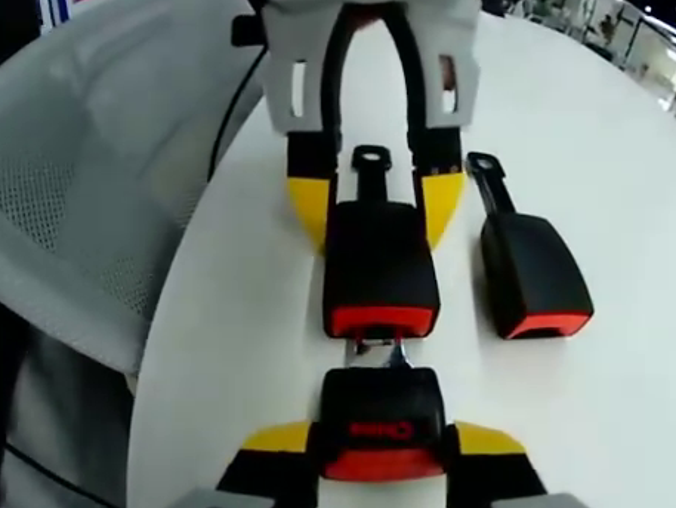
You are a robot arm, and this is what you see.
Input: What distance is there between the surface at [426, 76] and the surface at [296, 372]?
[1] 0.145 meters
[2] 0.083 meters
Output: 1
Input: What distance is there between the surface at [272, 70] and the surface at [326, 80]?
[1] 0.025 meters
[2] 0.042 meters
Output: 1
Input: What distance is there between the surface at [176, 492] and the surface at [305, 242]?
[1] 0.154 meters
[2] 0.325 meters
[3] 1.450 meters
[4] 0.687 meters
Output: 1
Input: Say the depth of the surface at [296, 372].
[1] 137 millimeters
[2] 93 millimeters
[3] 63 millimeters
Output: 1
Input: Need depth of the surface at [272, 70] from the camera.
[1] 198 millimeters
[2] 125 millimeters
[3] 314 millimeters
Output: 2
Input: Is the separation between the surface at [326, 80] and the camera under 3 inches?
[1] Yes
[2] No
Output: 2
